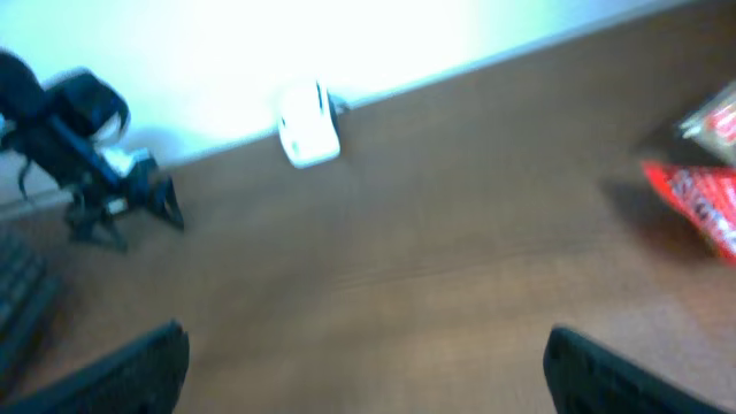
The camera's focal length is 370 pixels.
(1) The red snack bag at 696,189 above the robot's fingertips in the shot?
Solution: yes
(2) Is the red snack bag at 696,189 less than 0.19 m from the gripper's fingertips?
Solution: no
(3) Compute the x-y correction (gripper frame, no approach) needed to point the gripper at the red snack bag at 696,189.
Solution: right by 0.289 m / down by 0.050 m
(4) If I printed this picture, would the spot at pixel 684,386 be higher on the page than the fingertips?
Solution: no
